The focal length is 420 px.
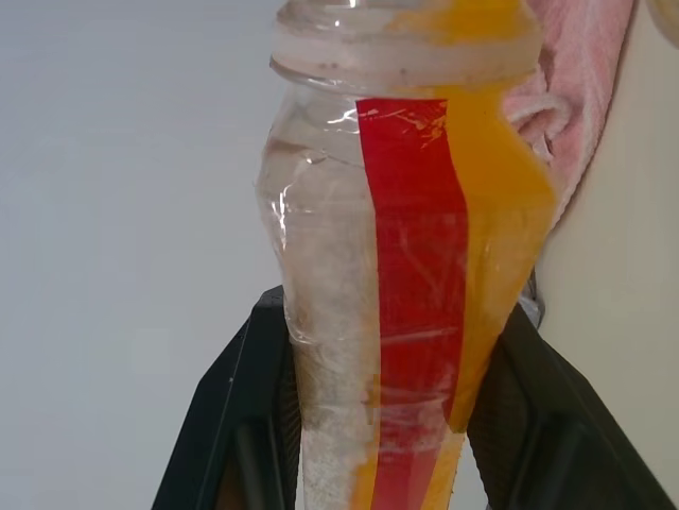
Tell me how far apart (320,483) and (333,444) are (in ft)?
0.050

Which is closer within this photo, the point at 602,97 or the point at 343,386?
the point at 343,386

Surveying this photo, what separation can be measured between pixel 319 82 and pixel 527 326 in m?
0.050

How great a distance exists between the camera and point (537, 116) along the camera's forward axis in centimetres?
39.3

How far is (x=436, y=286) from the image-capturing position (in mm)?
60

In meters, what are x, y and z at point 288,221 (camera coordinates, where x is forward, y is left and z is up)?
(0.061, 0.008, 0.005)

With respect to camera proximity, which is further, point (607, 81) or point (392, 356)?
point (607, 81)

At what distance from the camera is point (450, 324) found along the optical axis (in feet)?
0.206

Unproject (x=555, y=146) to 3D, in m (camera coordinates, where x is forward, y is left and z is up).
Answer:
(0.399, -0.206, 0.106)

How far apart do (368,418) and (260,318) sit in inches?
1.00

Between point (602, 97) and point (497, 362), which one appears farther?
point (602, 97)

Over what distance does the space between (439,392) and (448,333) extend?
0.012 meters

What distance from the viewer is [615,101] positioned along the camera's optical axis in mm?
341

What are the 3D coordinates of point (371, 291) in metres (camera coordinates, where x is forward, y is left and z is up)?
(0.061, -0.005, -0.005)

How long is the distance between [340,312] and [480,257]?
22 millimetres

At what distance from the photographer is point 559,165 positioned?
1.294 feet

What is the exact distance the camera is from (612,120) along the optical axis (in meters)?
0.344

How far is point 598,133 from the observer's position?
353 mm

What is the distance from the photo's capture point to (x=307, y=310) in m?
0.065

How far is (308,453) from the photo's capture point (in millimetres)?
81

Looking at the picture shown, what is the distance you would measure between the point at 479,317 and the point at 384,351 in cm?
1.5
